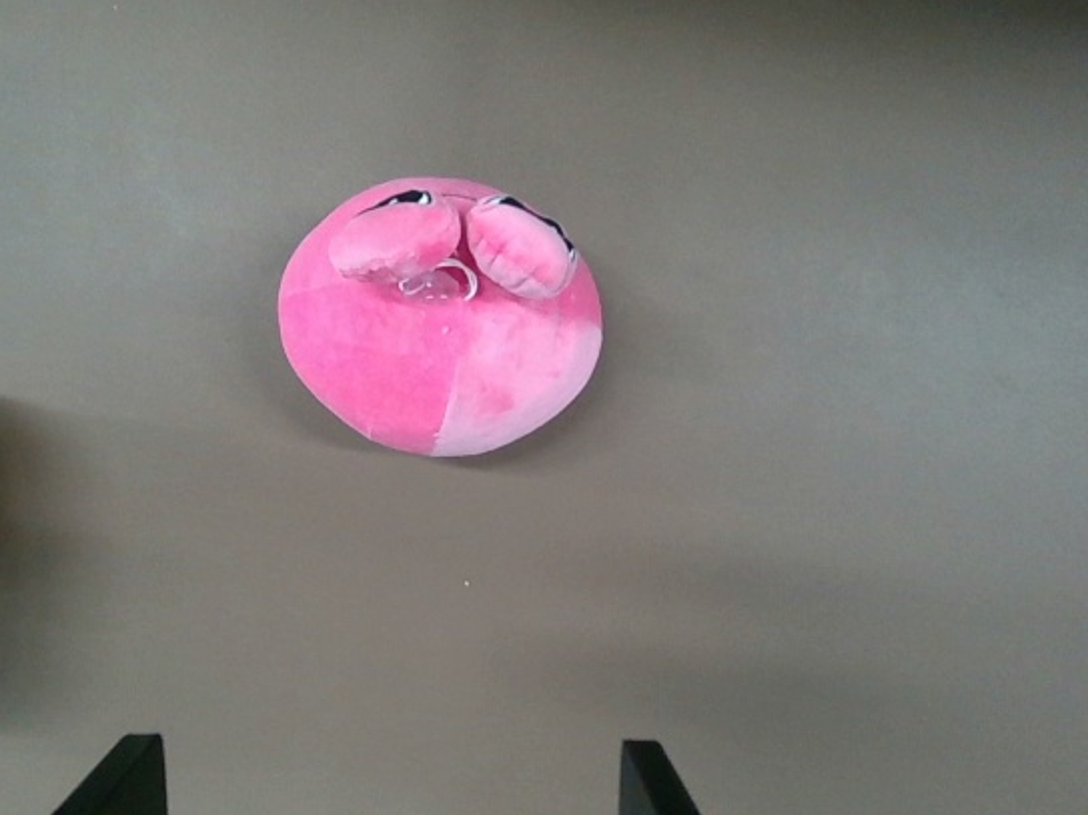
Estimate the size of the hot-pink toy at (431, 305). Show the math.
Physical size ≈ 16.8 cm
Edges: (335, 209), (546, 420)
Apparent size = √((546 − 335)² + (420 − 209)²) = 298 px
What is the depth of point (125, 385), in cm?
53.5
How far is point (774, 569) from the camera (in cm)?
54.2
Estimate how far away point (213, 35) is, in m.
0.498
